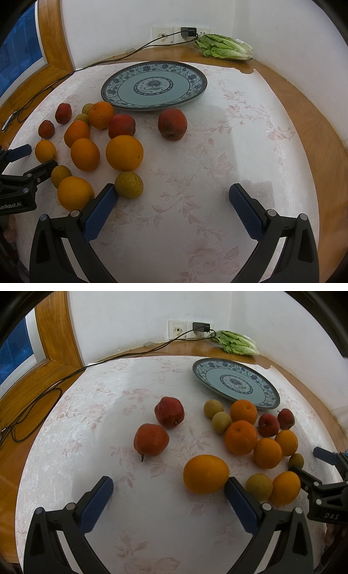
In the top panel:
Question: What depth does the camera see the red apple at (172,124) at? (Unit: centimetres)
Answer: 12.7 centimeters.

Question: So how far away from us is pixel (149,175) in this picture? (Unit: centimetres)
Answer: 12.2 centimeters.

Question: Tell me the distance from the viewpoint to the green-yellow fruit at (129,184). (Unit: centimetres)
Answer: 9.8 centimeters.

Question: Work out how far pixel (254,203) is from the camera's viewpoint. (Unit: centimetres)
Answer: 7.1 centimeters.

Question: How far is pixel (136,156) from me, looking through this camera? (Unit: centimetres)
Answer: 10.9 centimeters.

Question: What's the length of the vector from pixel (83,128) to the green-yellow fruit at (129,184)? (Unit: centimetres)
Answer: 8.8 centimeters.

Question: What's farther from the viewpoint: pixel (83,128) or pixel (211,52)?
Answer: Pixel (211,52).

